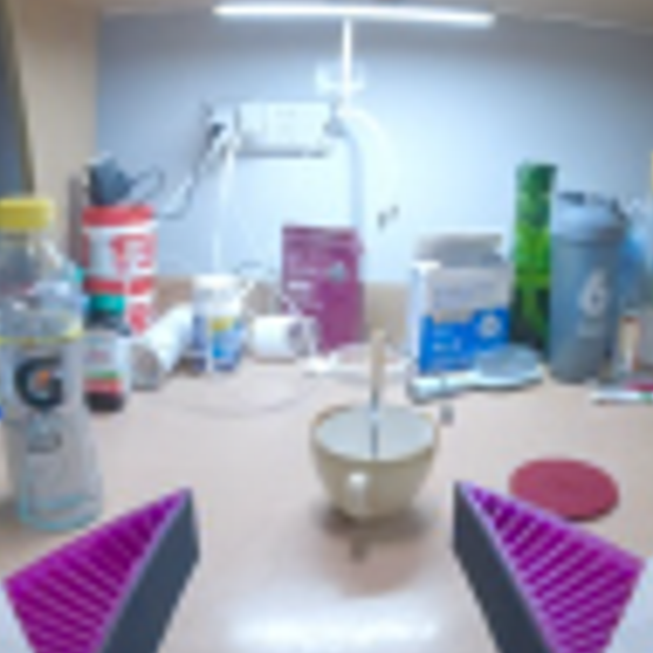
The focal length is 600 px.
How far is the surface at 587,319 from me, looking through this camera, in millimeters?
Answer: 664 mm.
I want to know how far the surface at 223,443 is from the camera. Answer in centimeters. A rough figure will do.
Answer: 55 cm.
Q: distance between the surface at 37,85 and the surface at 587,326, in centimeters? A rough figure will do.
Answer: 71 cm.
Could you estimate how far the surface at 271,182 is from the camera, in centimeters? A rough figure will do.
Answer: 92 cm.
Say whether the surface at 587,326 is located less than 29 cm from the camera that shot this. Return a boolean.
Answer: False
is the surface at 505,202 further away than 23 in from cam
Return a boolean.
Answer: True
